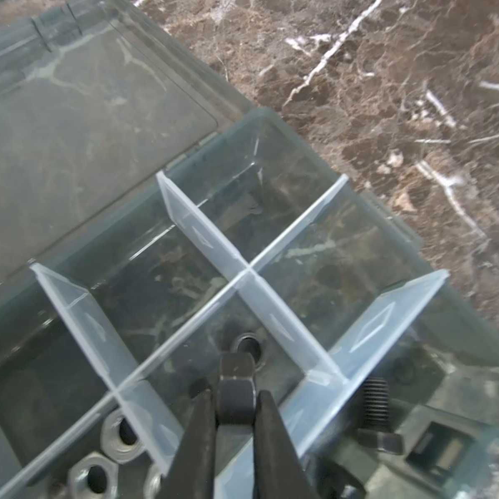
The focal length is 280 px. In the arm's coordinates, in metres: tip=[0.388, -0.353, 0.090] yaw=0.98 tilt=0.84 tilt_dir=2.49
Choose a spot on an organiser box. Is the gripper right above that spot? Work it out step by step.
Organiser box: at (282, 125)
Spot straight below the gripper: (233, 406)
Error right in the image ≈ 0.031 m
Error up in the image ≈ 0.137 m
Image right, in the arm's axes = (cos(yaw), sin(yaw)) = (cos(0.98), sin(0.98)) = (0.557, 0.830)
Image up, in the arm's axes = (-sin(yaw), cos(yaw)) = (-0.830, 0.557)
Move = error right × image right + error up × image up = 0.031 × (0.557, 0.830) + 0.137 × (-0.830, 0.557) = (-0.096, 0.102) m
Goal = tip + move = (0.388, -0.353) + (-0.096, 0.102) = (0.292, -0.251) m
Distance to move = √((-0.096)² + 0.102²) = 0.140 m
Lined up (within 0.02 m)? 0.140 ≥ 0.02, so no
